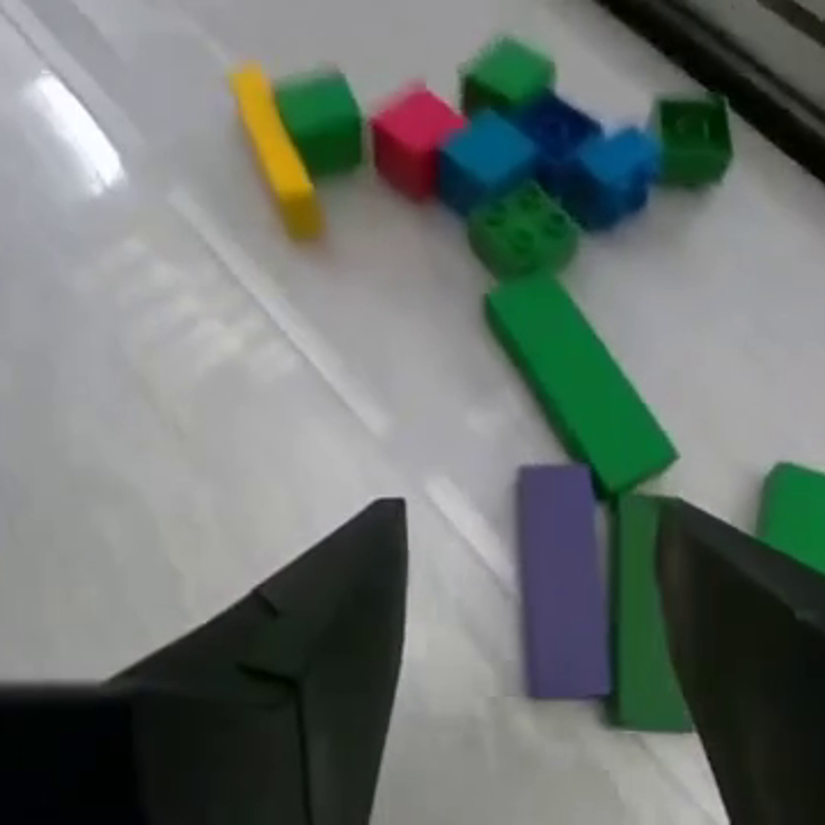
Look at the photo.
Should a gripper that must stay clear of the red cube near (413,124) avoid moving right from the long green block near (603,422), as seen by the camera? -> no
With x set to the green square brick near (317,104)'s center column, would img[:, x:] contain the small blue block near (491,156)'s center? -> yes
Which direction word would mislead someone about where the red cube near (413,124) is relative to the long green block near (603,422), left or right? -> right
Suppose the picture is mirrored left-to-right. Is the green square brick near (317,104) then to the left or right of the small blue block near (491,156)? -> right
